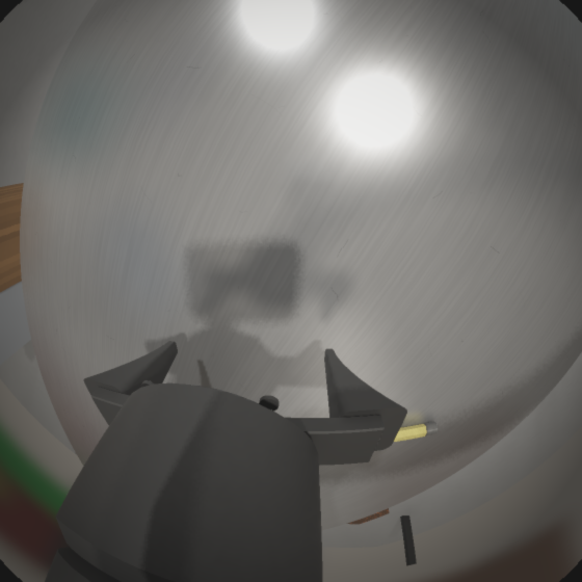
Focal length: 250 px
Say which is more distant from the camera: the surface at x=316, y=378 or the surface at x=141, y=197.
the surface at x=316, y=378
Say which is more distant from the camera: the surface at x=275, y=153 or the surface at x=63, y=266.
the surface at x=63, y=266
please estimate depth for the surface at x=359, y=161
3.6in
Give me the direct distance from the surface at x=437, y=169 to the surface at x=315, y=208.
2.4in
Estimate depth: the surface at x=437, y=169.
3.5in
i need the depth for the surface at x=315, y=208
4.0in
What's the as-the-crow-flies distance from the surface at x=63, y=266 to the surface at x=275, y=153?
6.7in
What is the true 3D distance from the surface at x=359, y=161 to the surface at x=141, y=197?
4.2in
